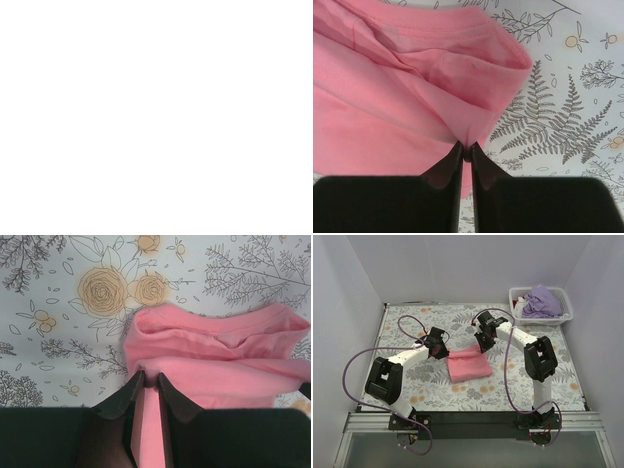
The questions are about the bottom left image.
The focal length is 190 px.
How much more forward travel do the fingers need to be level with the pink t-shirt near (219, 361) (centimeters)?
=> 3.2 centimeters
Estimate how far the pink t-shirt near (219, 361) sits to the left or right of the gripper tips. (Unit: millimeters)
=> 67 millimeters right
